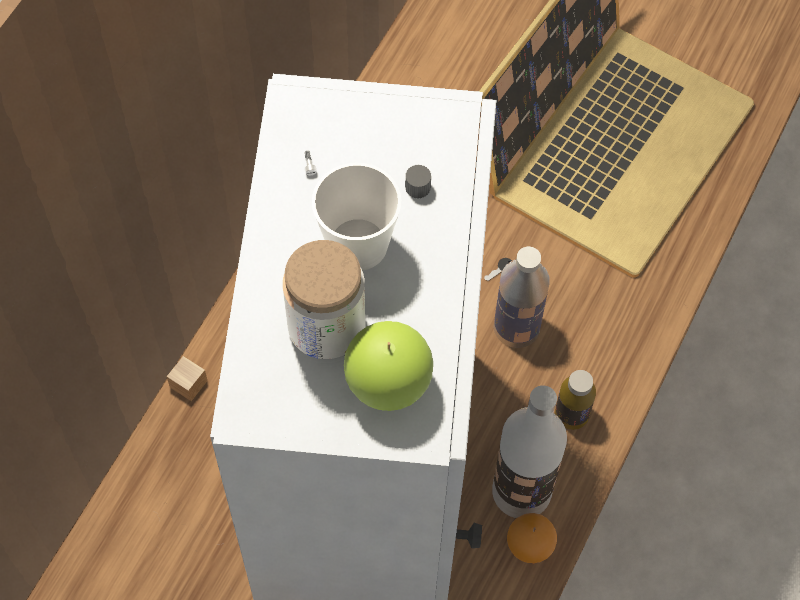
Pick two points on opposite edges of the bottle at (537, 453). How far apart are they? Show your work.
Real size ≈ 7.3 cm
Opposite edges: (500, 444), (561, 459)
Apparent size = sqrt((561 - 500)^2 + (459 - 444)^2) = 63 px
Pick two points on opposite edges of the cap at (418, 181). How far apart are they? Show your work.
Real size ≈ 3.2 cm
Opposite edges: (418, 164), (418, 197)
Apparent size = 197 - 164 = 33 px
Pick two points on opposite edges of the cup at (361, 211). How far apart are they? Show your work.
Real size ≈ 8.5 cm
Opposite edges: (321, 178), (391, 235)
Apparent size = sqrt((391 - 321)^2 + (235 - 178)^2) = 90 px
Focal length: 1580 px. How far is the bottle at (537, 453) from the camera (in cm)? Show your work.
Distance from the camera = focal length * real size / apparent size = 1580 * 7.3 / 63 = 183.1 cm
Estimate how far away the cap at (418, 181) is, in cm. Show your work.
Distance from the camera = focal length * real size / apparent size = 1580 * 3.2 / 33 = 153.2 cm
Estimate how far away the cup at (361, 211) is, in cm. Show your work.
Distance from the camera = focal length * real size / apparent size = 1580 * 8.5 / 90 = 149.2 cm
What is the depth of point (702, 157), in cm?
222.1
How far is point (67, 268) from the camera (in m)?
2.283
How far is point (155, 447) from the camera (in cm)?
203.1
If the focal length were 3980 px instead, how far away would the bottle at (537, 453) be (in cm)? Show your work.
Distance from the camera = focal length * real size / apparent size = 3980 * 7.3 / 63 = 461.2 cm
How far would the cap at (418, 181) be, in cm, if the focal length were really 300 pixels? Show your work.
Distance from the camera = focal length * real size / apparent size = 300 * 3.2 / 33 = 29.1 cm
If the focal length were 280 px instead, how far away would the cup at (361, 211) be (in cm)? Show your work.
Distance from the camera = focal length * real size / apparent size = 280 * 8.5 / 90 = 26.4 cm
